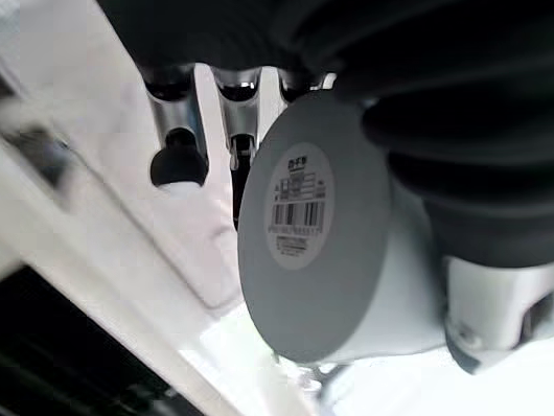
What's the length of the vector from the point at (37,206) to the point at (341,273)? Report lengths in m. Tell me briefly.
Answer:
0.358 m or so.
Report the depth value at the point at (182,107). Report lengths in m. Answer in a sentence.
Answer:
I'd estimate 0.127 m.
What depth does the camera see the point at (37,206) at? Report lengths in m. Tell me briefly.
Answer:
Somewhere near 0.335 m.
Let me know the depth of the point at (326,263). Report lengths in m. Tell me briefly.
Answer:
0.085 m or so.
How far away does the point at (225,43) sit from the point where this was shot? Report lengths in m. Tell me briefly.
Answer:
0.081 m or so.
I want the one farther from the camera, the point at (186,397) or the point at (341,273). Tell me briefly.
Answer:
The point at (186,397), I'd say.
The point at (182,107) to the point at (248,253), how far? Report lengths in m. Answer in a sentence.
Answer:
That's roughly 0.060 m.
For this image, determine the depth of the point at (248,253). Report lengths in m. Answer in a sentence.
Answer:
That's 0.125 m.
